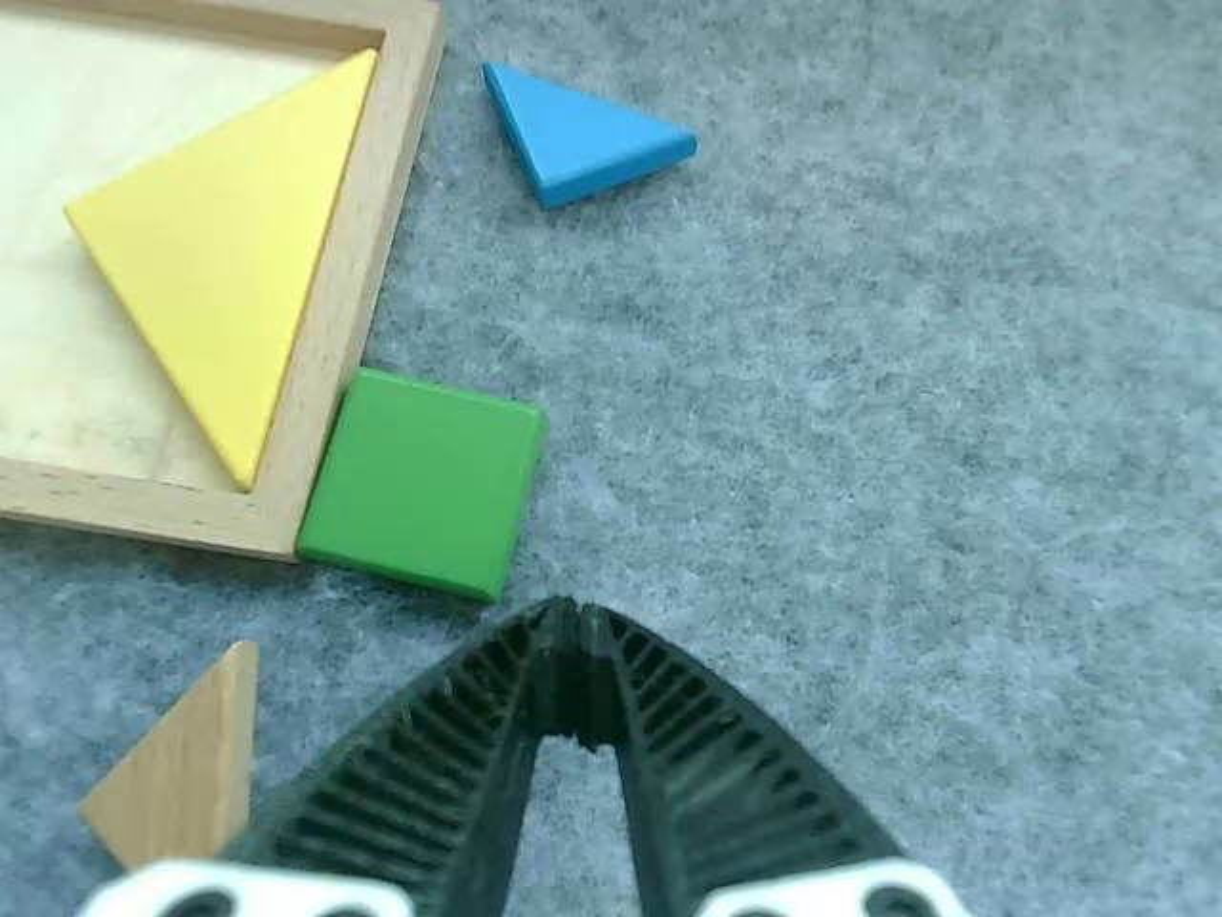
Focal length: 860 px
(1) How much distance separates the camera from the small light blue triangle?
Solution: 6.9 inches
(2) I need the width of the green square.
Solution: 1.4 inches
